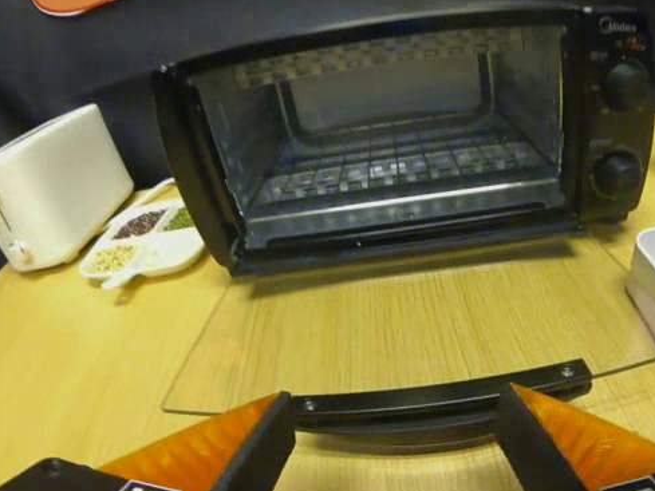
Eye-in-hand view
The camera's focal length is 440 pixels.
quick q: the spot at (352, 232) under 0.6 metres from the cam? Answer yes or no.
yes
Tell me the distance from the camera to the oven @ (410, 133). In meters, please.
0.428 metres
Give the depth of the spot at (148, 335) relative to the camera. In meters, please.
0.320 metres
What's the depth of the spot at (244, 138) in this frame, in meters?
0.347 metres
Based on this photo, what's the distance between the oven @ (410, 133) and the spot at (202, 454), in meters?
0.399 metres
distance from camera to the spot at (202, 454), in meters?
0.107 metres
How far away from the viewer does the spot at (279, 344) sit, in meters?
0.280 metres
